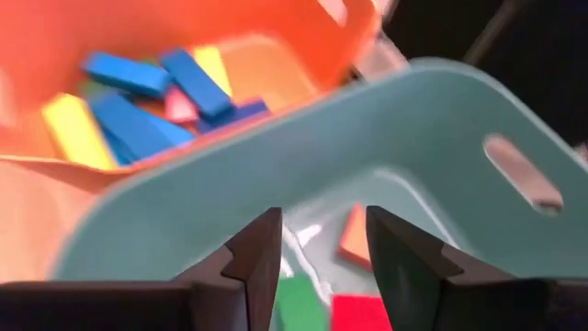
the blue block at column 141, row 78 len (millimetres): 78
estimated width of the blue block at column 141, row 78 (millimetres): 28
